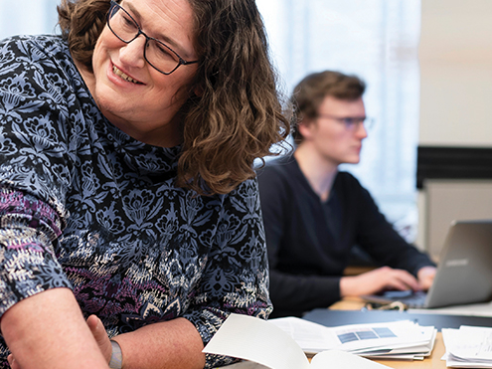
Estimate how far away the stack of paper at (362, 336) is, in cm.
144.0
